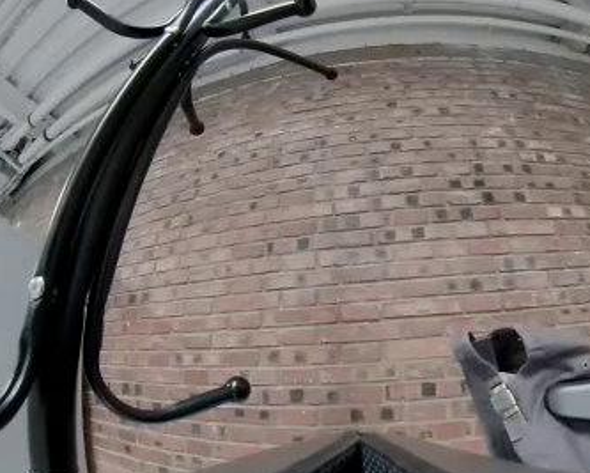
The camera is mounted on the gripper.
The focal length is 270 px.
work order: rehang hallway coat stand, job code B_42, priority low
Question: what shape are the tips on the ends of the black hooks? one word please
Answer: round

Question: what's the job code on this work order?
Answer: it's B_42

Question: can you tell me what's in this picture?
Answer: a black metal coat rack stands in front of a brick wall, with a grey cap at the lower right and white pipes up by the ceiling.

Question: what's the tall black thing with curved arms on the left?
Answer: it's a coat rack with curved hooks.

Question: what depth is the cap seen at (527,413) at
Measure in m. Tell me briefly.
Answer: 0.128 m, roughly.

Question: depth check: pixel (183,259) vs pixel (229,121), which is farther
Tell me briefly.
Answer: That would be pixel (229,121).

